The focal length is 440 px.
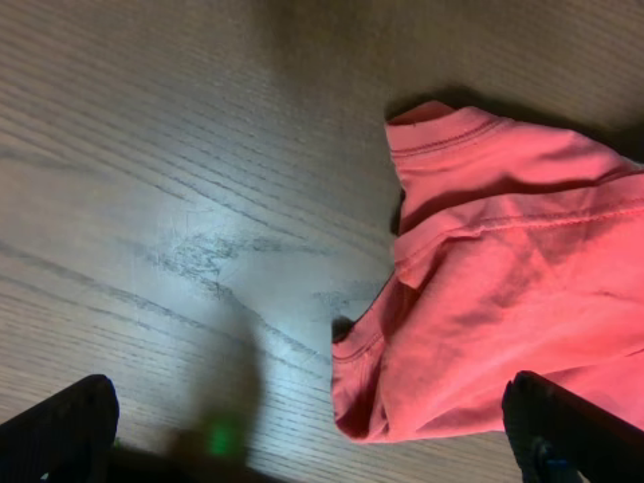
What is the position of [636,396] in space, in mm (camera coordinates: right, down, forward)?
(215, 106, 300)

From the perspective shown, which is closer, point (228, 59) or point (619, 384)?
point (228, 59)

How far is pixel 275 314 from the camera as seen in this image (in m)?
0.279

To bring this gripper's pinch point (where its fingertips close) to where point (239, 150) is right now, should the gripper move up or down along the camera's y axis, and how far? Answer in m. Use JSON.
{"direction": "up", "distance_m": 0.085}

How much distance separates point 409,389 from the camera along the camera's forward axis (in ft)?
0.857

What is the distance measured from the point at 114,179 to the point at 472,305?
21.7 cm

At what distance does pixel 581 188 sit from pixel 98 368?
1.042 feet

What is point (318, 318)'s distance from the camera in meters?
0.282

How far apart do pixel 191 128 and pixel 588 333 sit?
0.266 metres

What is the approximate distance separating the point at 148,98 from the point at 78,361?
17.8 centimetres

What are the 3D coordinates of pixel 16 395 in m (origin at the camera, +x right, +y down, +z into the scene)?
(-0.207, 0.104, 0.288)

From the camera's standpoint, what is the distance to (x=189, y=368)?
28.9 centimetres

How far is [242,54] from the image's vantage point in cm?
22.6

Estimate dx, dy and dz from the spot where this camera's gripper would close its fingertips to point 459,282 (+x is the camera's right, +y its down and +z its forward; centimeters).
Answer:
(8.2, -1.0, 15.6)

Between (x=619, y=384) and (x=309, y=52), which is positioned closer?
(x=309, y=52)

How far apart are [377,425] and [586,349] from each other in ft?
0.459

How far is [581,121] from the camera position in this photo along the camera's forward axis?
250 millimetres

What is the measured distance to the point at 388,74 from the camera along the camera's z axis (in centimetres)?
23.5

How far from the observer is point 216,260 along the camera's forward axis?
26.4cm

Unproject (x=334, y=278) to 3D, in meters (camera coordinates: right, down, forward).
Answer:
(0.008, 0.023, 0.273)

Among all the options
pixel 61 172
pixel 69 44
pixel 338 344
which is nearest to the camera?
pixel 69 44

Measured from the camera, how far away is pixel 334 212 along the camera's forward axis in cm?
25.9

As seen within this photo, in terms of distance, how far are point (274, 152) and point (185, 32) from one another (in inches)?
2.97

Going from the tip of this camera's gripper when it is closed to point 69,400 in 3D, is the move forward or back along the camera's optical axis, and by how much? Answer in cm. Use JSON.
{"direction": "back", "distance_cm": 1.8}

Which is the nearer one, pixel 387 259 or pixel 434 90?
pixel 434 90

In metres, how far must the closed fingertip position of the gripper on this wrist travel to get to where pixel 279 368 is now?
0.206

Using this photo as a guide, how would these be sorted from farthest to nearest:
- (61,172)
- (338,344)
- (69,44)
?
1. (338,344)
2. (61,172)
3. (69,44)
